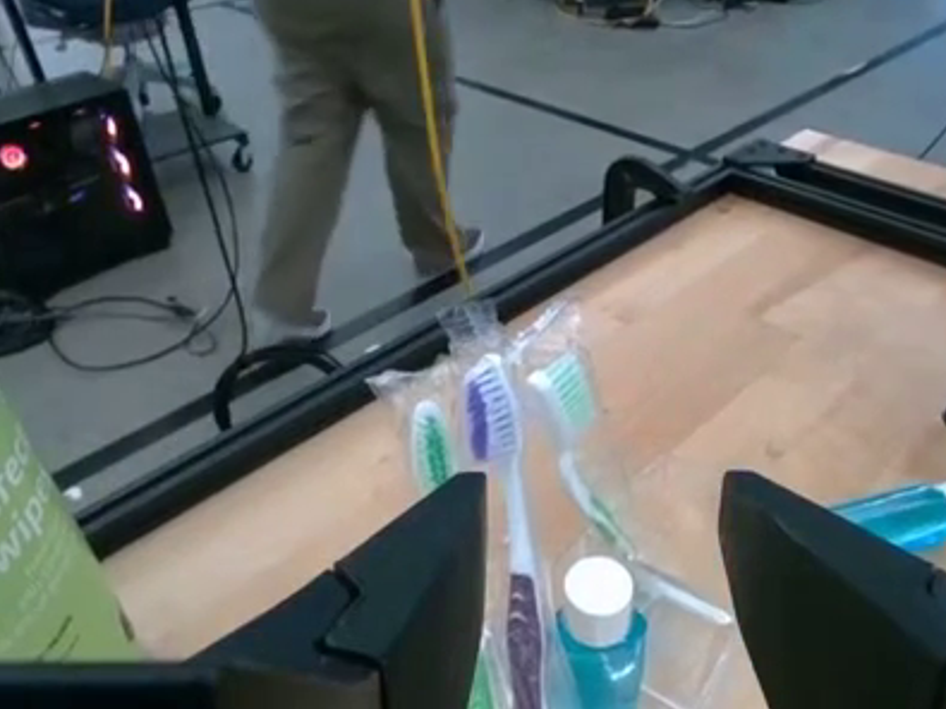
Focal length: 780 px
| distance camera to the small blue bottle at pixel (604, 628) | 252 millimeters. |
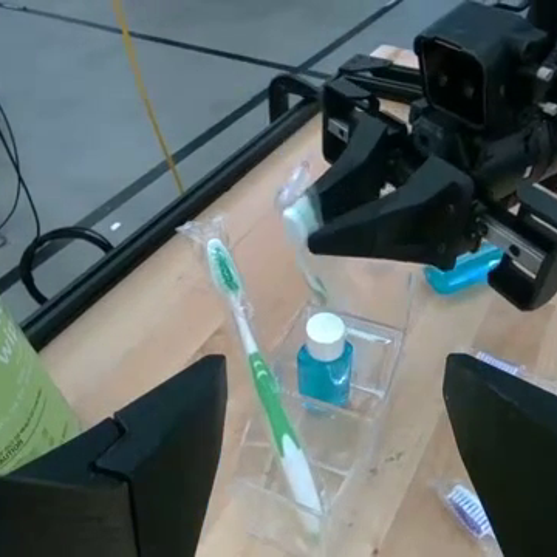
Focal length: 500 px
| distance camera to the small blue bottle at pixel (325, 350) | 311 millimeters. |
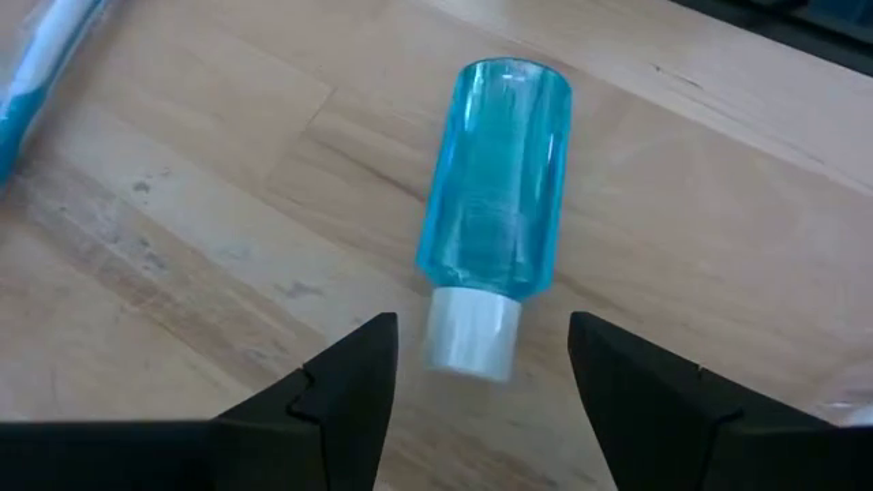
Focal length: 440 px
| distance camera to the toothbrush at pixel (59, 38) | 156 millimeters. |
